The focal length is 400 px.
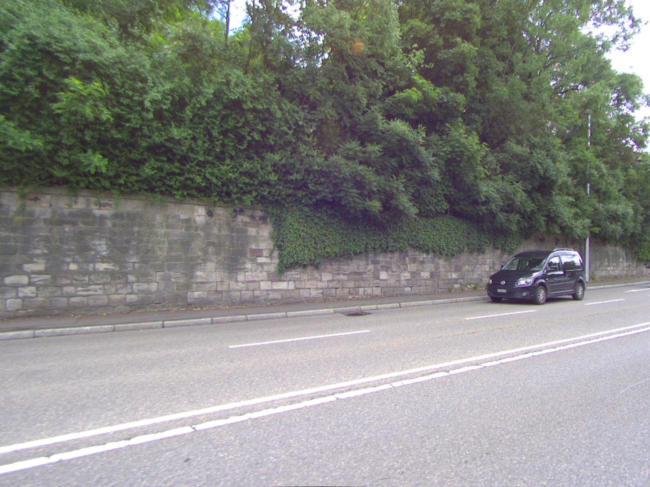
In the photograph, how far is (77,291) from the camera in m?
9.53

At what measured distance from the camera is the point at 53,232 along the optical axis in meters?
9.43

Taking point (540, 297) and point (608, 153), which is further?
point (608, 153)

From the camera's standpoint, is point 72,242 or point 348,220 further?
point 348,220

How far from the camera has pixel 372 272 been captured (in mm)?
14232

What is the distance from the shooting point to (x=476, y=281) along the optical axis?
17.5 meters

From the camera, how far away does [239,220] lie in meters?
11.8

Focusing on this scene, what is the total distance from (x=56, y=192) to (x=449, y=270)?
1376cm

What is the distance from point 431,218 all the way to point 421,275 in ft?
7.16

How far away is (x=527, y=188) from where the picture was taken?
1894 cm

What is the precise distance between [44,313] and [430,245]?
12722mm

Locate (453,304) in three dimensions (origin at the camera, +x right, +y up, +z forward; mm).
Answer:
(3975, -1811, 12375)

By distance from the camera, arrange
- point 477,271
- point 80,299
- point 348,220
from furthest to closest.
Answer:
point 477,271 → point 348,220 → point 80,299

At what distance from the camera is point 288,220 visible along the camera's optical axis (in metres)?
12.4

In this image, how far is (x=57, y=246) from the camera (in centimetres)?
945

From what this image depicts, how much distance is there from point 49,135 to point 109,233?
2.47m

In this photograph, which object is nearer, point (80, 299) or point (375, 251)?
point (80, 299)

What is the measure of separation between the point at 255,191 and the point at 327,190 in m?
2.23

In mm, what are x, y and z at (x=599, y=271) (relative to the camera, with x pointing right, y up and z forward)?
(17090, -1686, 25070)

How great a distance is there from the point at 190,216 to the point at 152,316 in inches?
119

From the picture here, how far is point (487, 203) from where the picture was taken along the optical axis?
16.5 m

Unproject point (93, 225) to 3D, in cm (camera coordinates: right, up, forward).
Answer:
(-575, 43, 987)

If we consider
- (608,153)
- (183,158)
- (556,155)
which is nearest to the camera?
(183,158)
